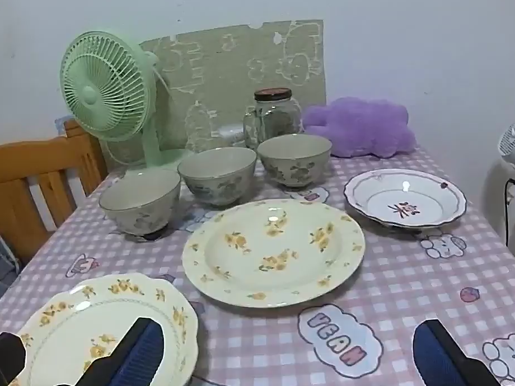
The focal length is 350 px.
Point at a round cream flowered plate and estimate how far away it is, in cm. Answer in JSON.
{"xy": [266, 253], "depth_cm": 42.1}
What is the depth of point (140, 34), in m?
0.628
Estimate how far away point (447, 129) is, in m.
0.738
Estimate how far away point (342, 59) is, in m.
0.667
